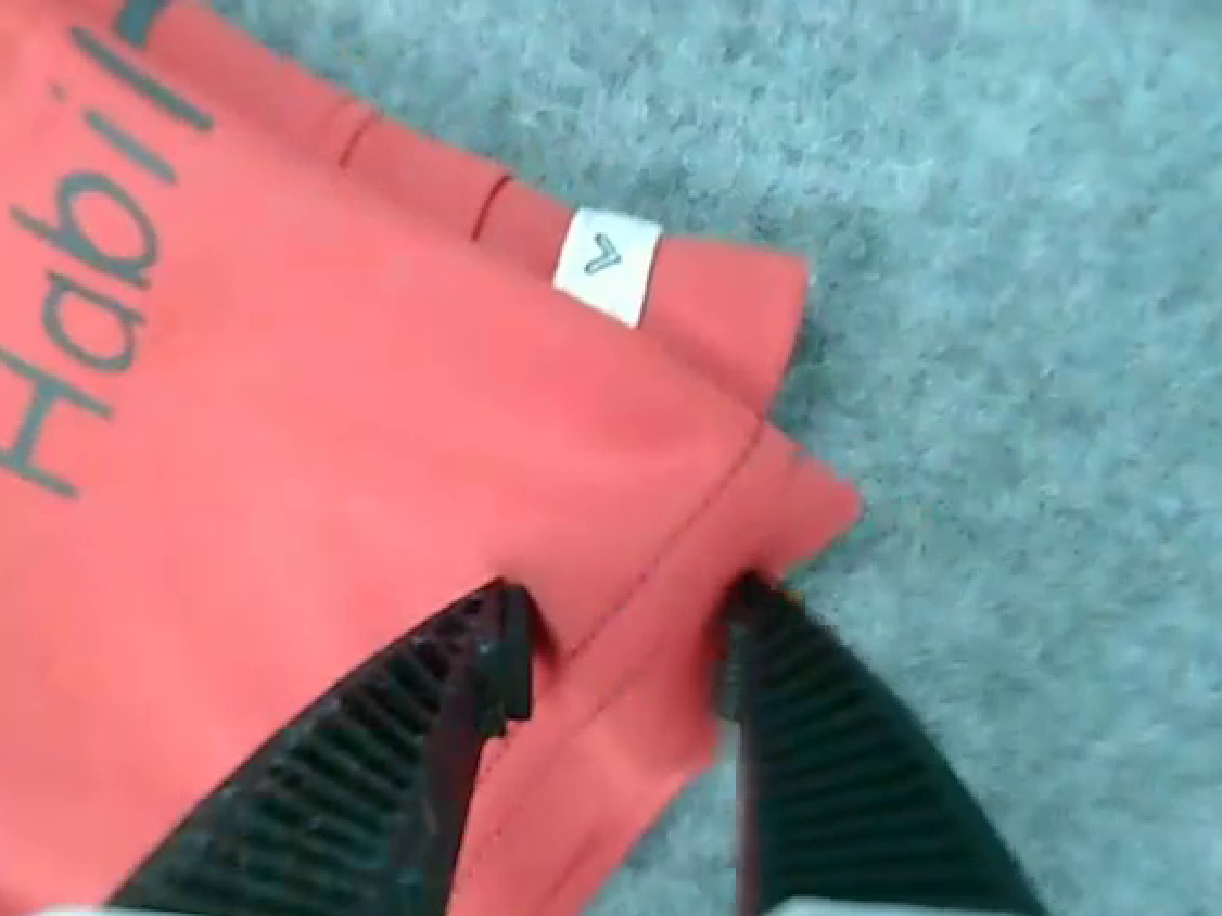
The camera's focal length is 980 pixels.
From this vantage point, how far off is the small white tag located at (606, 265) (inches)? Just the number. 4.9
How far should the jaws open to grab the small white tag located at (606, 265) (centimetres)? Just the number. 1.2
